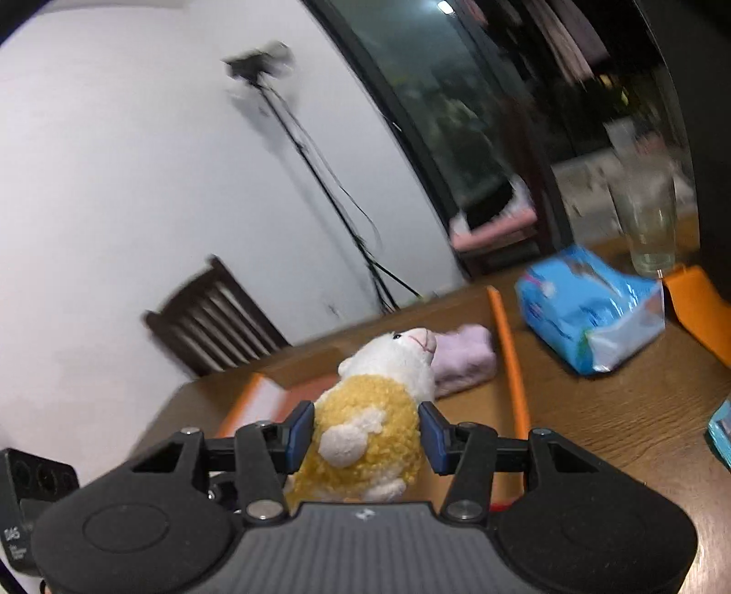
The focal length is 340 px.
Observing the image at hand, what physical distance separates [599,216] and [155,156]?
7.954ft

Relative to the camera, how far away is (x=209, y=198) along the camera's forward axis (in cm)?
118.7

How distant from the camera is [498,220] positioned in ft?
4.198

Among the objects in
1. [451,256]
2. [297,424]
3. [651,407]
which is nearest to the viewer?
[297,424]

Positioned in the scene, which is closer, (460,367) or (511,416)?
(511,416)

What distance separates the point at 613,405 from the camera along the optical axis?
21.4cm

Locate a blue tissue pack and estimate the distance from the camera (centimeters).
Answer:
[589, 311], 23.9 centimeters

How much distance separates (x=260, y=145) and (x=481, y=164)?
3.864 ft

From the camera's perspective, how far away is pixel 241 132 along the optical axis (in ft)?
4.699

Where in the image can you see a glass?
[648, 224]

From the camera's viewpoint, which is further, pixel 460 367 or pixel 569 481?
pixel 460 367

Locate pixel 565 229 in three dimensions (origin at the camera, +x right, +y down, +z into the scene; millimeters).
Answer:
(1096, -558, 1581)

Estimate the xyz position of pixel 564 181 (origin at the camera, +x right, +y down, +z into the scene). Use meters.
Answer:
(1.703, -1.282, 2.362)

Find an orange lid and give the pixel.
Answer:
(699, 306)

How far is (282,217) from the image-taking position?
156.5 cm

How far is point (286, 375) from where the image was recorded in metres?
0.449

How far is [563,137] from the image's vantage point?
239.4 cm

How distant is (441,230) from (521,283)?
1.494 meters

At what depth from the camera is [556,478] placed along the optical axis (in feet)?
0.204

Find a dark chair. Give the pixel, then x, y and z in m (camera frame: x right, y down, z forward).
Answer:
[214,315], at (-0.498, -0.050, 1.035)

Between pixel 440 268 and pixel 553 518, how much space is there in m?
1.862
